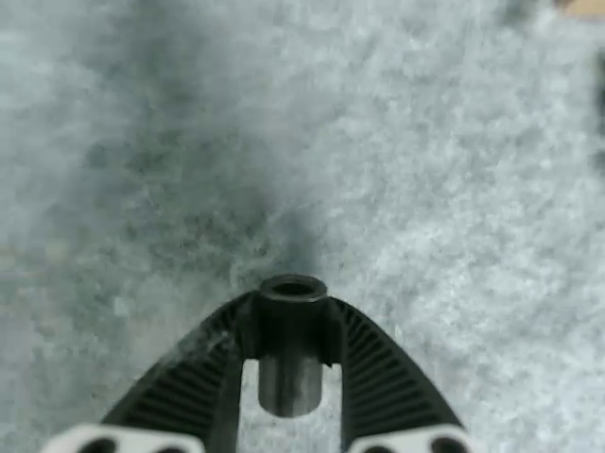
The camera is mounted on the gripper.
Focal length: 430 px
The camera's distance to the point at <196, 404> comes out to 0.084 meters.
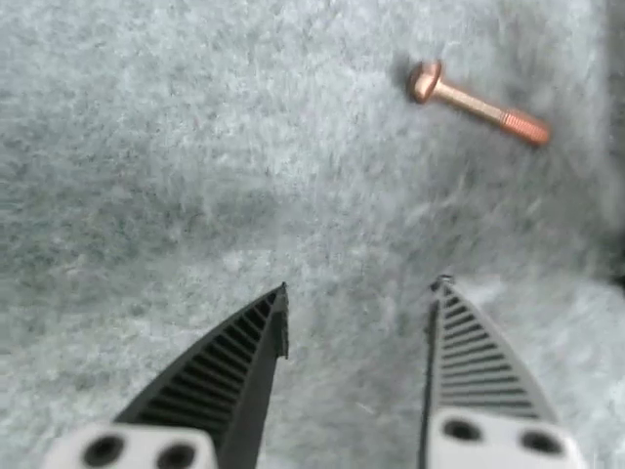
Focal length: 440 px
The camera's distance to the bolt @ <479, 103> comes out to 0.205 meters.
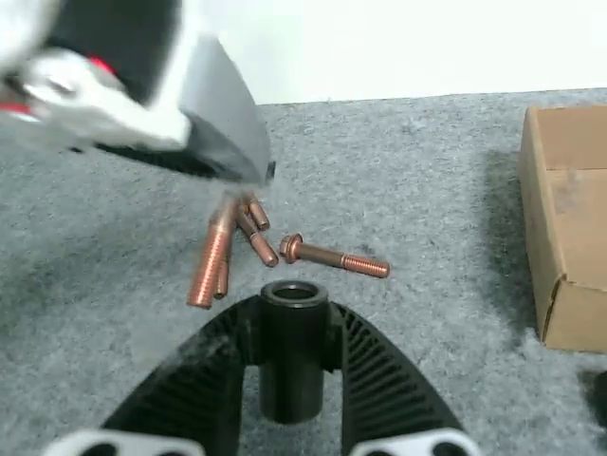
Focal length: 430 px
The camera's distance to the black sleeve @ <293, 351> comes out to 0.112 meters.
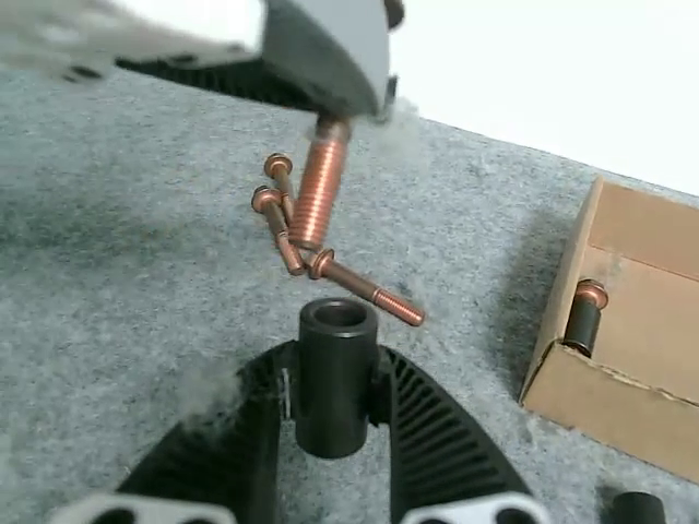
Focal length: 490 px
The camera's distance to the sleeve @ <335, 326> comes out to 0.111 meters.
